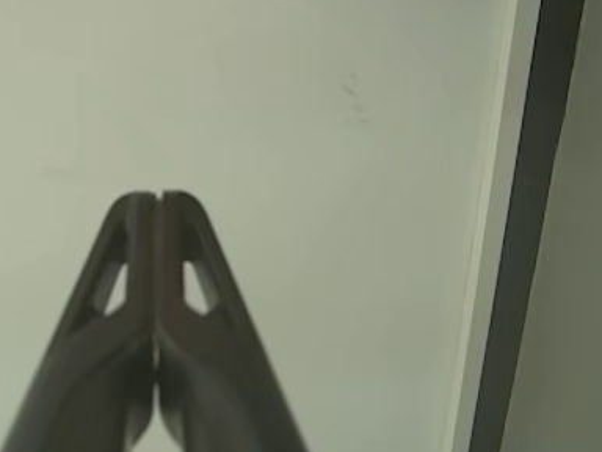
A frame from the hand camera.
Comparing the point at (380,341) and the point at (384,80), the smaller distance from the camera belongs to the point at (384,80).
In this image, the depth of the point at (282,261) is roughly 75.1 cm.
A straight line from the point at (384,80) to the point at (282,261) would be 19.8 cm long.
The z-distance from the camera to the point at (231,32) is 63.3 cm.
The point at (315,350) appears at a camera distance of 81.2 cm.
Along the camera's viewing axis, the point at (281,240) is 74.0 cm out.
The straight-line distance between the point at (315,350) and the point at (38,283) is 29.7 cm.
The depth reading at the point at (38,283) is 69.6 cm.
